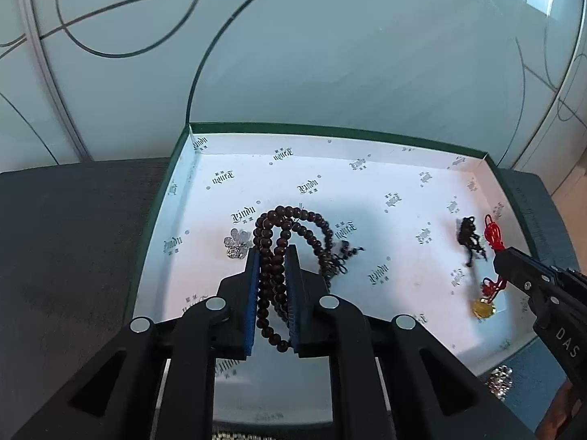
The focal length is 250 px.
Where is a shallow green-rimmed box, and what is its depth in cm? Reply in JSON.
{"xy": [310, 131], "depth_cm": 21.0}
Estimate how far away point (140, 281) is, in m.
0.12
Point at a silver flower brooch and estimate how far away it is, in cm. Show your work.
Position in the image: (238, 243)
Endpoints: (229, 258), (244, 230)
Size in the image = sqrt((244 - 229)**2 + (258 - 230)**2) = 32 px
Real size ~ 2.3 cm
Depth = focal length * real size / size in the image = 250 * 2.3 / 32 = 18.0 cm
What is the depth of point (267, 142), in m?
0.22
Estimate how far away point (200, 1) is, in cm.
14.8
